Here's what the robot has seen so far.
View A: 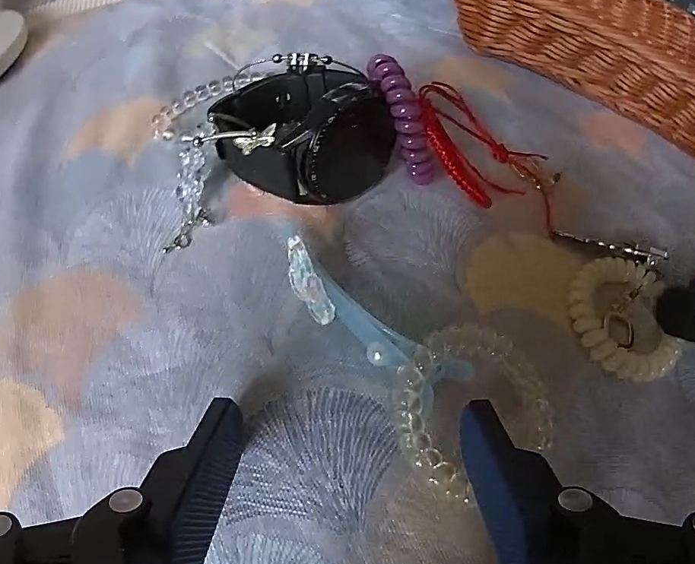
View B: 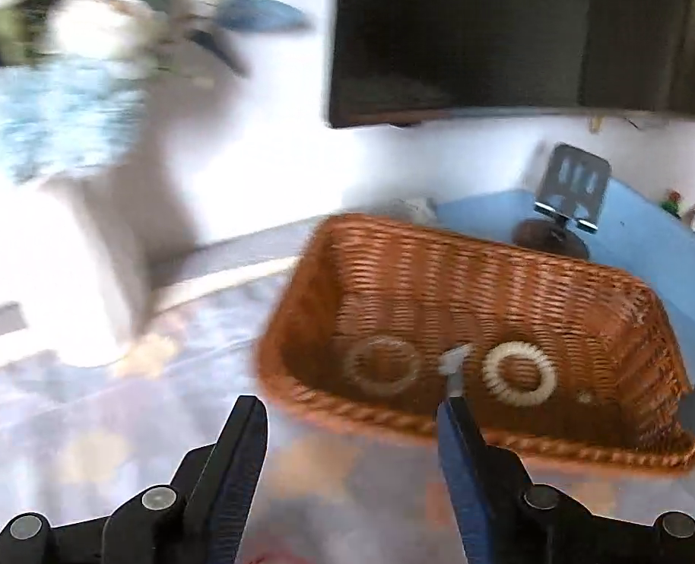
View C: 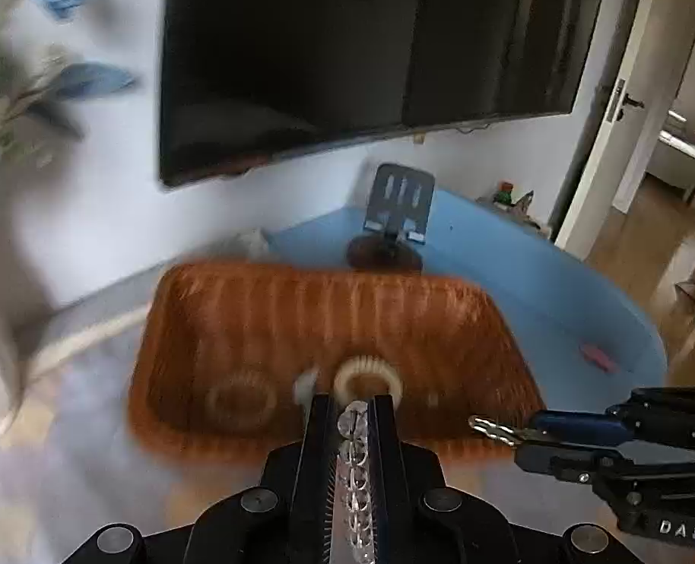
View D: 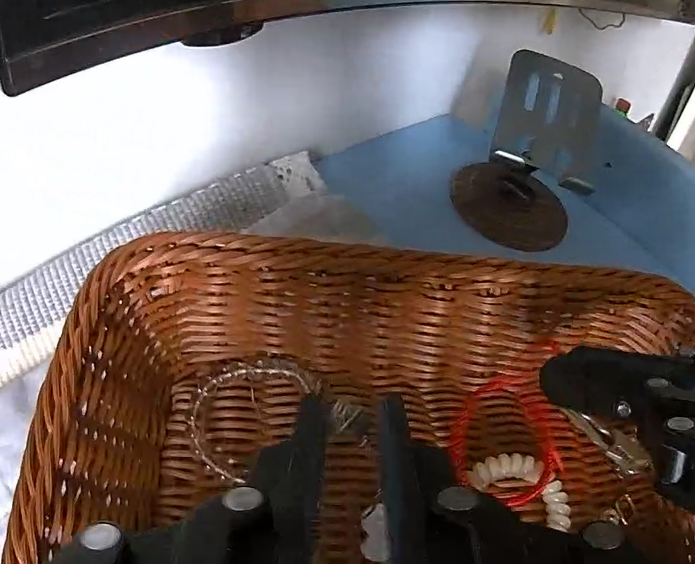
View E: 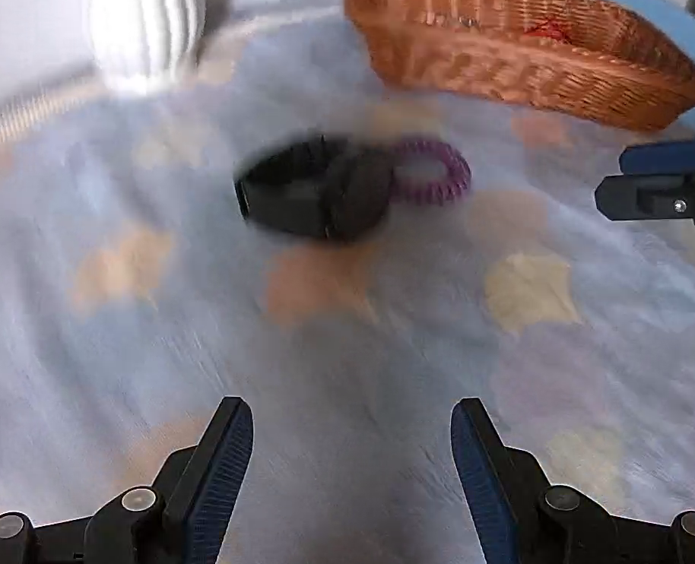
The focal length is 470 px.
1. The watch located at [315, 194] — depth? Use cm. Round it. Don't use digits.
nineteen centimetres
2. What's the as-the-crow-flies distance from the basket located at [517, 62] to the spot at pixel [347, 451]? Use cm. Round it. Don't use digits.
twenty-five centimetres
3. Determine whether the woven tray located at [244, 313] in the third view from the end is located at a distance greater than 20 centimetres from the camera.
yes
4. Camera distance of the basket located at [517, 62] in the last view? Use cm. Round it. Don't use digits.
twenty-six centimetres
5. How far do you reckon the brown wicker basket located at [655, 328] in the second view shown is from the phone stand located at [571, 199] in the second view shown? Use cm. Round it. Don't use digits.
eighteen centimetres
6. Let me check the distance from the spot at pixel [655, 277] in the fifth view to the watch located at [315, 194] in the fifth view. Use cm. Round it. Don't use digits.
nineteen centimetres
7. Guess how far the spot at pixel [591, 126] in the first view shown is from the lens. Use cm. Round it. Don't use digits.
twenty-four centimetres
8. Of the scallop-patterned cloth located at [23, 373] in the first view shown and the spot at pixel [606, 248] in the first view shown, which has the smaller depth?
the scallop-patterned cloth located at [23, 373] in the first view shown
